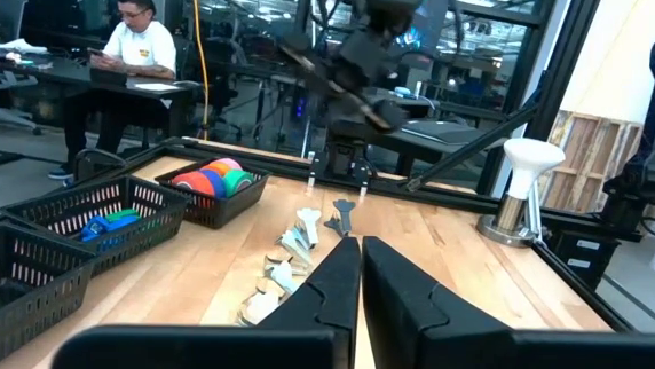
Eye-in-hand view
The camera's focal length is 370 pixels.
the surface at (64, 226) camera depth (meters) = 0.41
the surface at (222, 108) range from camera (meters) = 3.40
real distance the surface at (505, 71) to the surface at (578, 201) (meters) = 1.39
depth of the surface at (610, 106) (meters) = 3.08
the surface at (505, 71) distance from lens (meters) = 3.51
